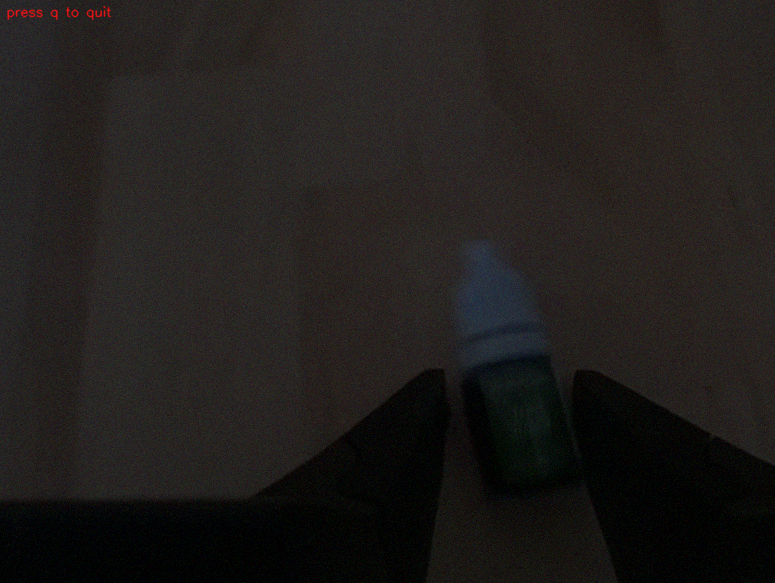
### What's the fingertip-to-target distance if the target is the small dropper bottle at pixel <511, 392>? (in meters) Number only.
0.012

